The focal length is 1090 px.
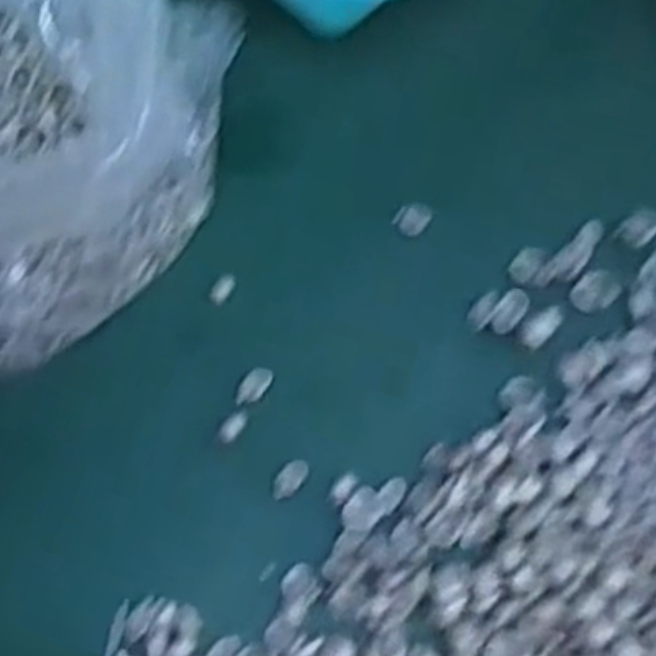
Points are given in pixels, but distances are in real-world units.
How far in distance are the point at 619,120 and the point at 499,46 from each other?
57 mm

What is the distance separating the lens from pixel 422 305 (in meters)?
0.408

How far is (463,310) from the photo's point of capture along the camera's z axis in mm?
409

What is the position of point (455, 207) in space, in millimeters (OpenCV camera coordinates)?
(49, -48, 426)

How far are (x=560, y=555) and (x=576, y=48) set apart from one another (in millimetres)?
209

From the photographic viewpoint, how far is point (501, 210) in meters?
0.428

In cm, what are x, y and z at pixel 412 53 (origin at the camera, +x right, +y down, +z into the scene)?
(3.5, -11.5, 45.0)

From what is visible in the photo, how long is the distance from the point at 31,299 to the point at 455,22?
0.213m

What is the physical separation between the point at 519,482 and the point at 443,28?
0.192 metres

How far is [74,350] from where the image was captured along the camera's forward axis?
15.28 inches

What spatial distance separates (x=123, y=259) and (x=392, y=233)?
0.103 metres

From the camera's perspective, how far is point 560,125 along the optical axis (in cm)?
44.5

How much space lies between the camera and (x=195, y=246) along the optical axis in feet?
1.313

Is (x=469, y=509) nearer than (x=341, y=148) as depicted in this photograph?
Yes

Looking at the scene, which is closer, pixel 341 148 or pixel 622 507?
pixel 622 507

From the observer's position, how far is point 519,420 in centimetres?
39.3

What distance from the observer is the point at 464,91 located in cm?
44.6

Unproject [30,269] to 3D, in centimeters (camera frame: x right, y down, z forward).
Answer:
(-10.6, -2.1, 38.0)

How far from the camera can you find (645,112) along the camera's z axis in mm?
450

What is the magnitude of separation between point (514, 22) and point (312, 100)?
0.096 metres
